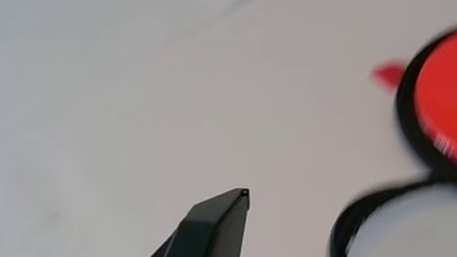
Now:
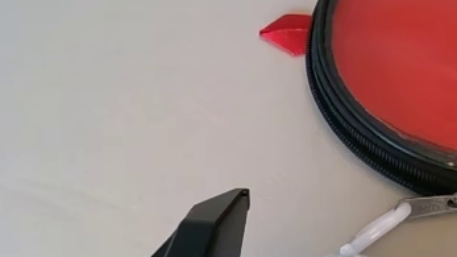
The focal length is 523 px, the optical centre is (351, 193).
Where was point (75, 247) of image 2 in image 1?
[244, 140]
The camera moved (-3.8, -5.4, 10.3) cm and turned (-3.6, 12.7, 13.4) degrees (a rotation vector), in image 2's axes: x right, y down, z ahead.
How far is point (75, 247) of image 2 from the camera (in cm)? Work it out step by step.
In image 1: (244, 140)
Lens distortion: small
Corrected for the turn = (244, 140) rotated by (3.6, -12.7, -13.4) degrees = (100, 144)
Shift in y = 144 - 247 = -103 px
Pixels from centre = 144 - 193 = -49 px
Depth = (focal length * move down - pixels from centre * move ahead) / shift = (523 * (-5.4) - (-49) * 10.3) / (-103) = (-2824.2 - (-504.7)) / (-103) = -2319.5 / (-103) = 22.5 cm
